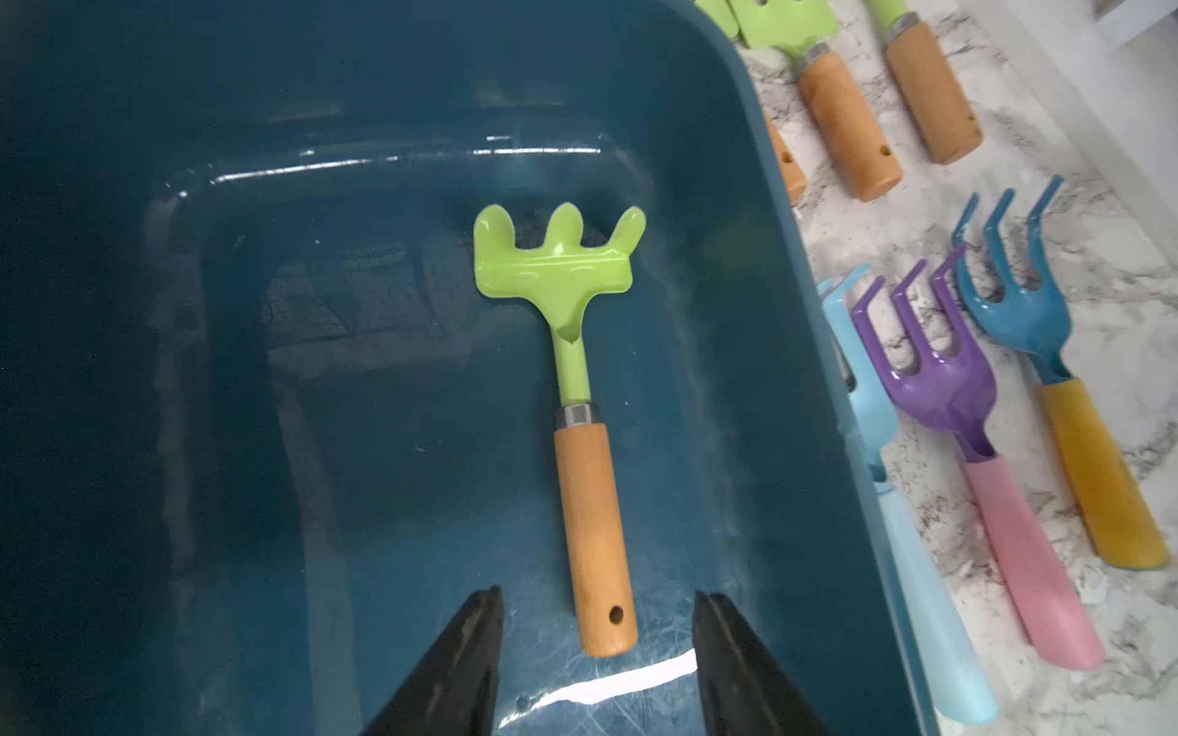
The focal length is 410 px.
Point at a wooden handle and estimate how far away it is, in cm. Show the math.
Pixel: (603, 596)
Endpoints: (567, 545), (622, 536)
Span in pixels = √((622 − 567)² + (545 − 536)²) = 56 px
Physical span ≈ 2.2 cm
Distance = focal length × physical span ÷ span in pixels = 410 × 2.2 ÷ 56 = 16.1 cm
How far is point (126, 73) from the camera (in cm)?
12.5
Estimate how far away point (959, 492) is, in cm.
23.3
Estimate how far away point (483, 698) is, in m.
0.086
